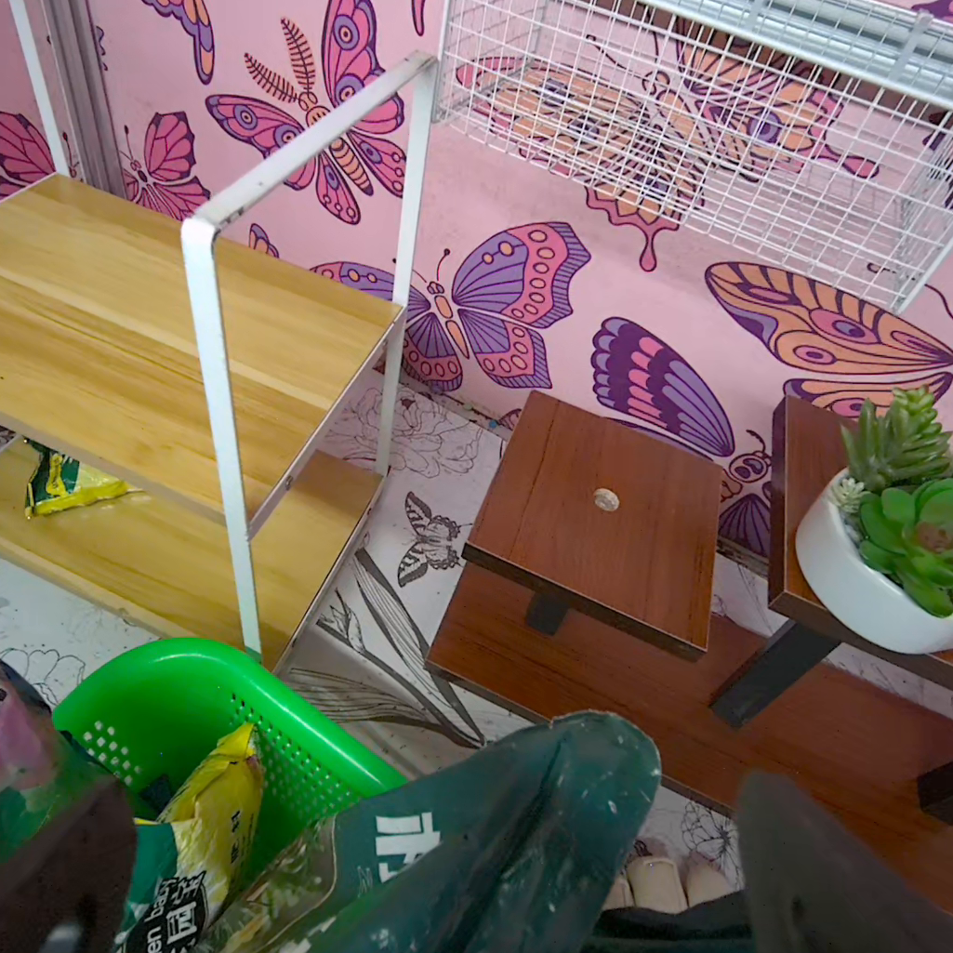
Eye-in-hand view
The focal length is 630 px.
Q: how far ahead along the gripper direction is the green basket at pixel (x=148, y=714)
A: Around 0.212 m to go.
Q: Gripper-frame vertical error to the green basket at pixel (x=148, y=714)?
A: It's 0.212 m down in the gripper's frame.
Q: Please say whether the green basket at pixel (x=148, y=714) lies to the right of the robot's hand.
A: no
